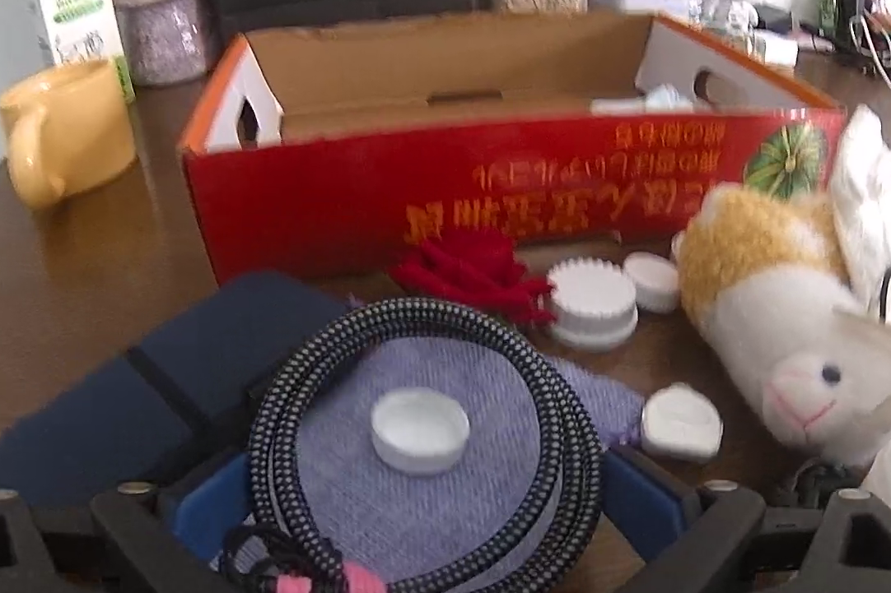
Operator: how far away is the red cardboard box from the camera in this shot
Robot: Roughly 9.1 inches
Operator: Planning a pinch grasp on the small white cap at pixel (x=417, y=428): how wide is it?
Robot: Roughly 1.2 inches
